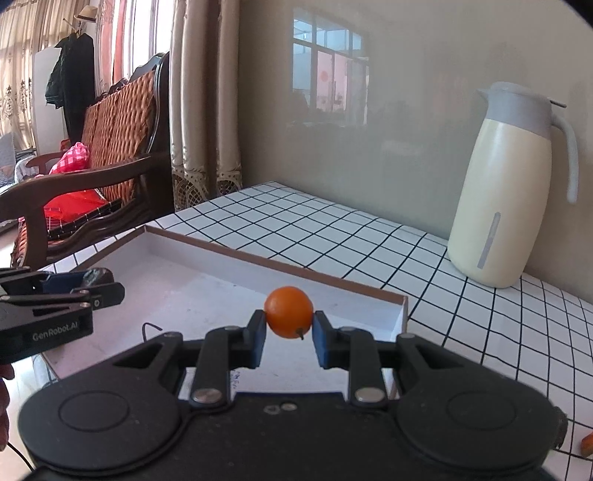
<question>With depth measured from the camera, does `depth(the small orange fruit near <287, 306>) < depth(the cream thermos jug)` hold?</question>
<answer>yes</answer>
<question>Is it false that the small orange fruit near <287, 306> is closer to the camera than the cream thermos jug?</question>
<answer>no</answer>
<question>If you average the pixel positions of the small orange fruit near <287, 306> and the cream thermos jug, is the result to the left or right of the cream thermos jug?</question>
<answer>left</answer>
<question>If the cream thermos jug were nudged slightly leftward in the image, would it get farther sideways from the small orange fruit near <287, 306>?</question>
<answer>no</answer>
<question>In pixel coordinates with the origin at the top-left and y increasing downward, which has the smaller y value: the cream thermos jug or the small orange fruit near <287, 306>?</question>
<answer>the cream thermos jug</answer>
